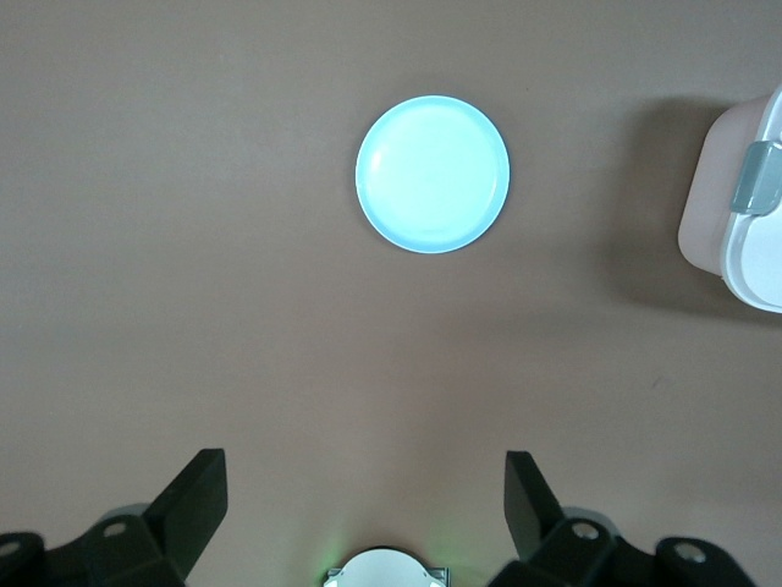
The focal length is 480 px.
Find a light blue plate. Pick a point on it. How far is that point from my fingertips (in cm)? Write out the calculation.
Where the fingertips would meet: at (365, 478), depth ~ 16.4 cm
Light blue plate: at (433, 168), depth ~ 58.2 cm
Ahead = object depth - fingertip depth = 58.2 - 16.4 = 41.8 cm
Right of the fingertips ~ 5.7 cm
Down from the fingertips ~ -22.3 cm
Straight-line distance = sqrt(ahead**2 + right**2 + down**2) = sqrt(41.8**2 + 5.7**2 + (-22.3)**2) = 47.7 cm
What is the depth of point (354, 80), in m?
0.567
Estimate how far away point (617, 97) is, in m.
0.562
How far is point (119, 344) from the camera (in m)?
0.654
